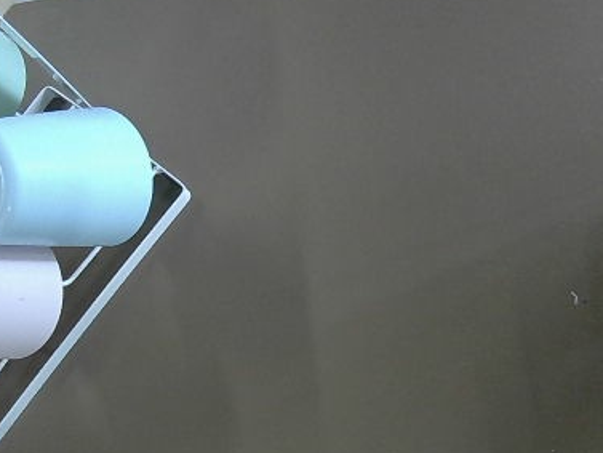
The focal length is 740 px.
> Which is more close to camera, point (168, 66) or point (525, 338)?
point (525, 338)
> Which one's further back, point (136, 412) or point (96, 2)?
point (96, 2)
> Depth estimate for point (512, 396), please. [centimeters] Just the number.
43.5
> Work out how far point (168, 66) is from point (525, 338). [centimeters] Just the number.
29.7
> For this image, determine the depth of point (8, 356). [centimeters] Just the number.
38.7
